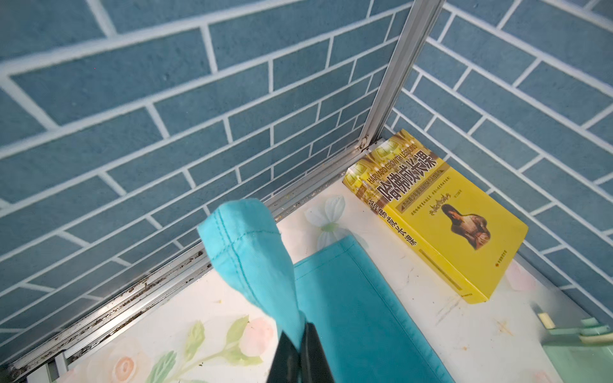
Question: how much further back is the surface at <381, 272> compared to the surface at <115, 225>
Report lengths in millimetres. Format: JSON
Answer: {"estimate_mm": 93}

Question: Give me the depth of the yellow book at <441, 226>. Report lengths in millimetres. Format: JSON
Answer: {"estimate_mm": 351}

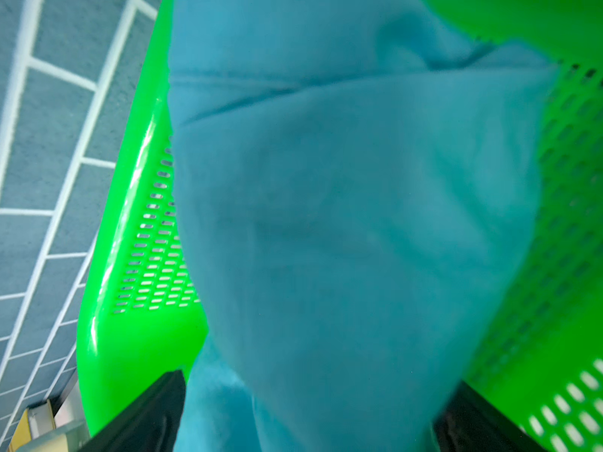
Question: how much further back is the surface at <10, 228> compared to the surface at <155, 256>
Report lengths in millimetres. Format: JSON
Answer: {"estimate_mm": 33}

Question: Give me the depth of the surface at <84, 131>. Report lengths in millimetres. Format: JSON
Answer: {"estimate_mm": 199}

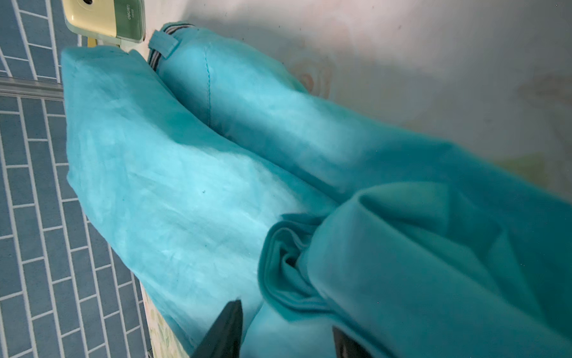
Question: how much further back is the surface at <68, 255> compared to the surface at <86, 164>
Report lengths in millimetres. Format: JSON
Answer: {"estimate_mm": 375}

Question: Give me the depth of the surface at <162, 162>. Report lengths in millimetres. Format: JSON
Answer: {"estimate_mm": 127}

